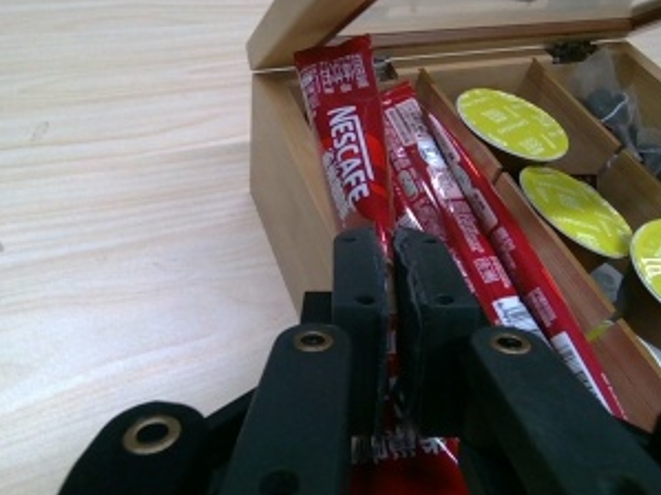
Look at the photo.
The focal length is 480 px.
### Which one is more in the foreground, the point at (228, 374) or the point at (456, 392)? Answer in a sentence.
Looking at the point at (228, 374) and the point at (456, 392), what sits nearer the lens is the point at (456, 392).

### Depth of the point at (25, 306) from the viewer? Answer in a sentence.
Relative to the camera, the point at (25, 306) sits at a depth of 208 mm.

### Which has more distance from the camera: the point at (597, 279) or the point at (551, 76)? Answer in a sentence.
Out of the point at (551, 76) and the point at (597, 279), the one further from the camera is the point at (551, 76).

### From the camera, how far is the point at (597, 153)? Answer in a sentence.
The scene depth at the point at (597, 153) is 221 mm.

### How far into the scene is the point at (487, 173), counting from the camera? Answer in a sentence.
From the lens, the point at (487, 173) is about 195 mm away.

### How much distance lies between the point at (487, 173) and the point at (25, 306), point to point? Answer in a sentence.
The distance from the point at (487, 173) to the point at (25, 306) is 203 mm.

